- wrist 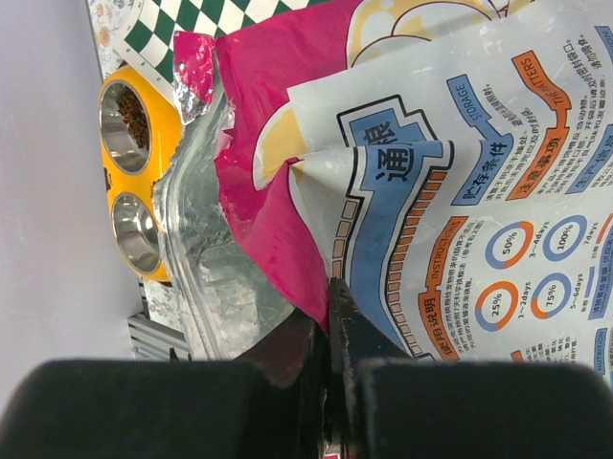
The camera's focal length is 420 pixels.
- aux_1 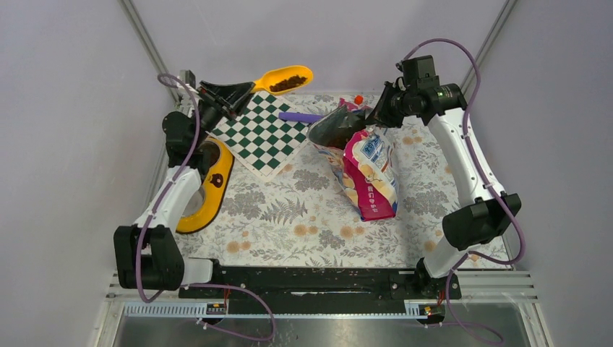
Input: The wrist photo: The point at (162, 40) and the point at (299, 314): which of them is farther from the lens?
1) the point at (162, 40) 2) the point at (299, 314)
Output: 1) the point at (162, 40)
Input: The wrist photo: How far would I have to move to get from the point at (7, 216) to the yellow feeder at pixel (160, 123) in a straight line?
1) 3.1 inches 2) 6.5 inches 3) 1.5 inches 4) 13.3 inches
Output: 4) 13.3 inches
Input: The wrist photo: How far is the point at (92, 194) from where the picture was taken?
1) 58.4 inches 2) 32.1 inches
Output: 2) 32.1 inches
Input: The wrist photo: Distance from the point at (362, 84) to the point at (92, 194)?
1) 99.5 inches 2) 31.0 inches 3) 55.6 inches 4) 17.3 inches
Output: 2) 31.0 inches
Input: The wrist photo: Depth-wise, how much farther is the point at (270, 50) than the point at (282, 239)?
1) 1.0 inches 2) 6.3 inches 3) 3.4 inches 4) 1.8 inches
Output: 4) 1.8 inches
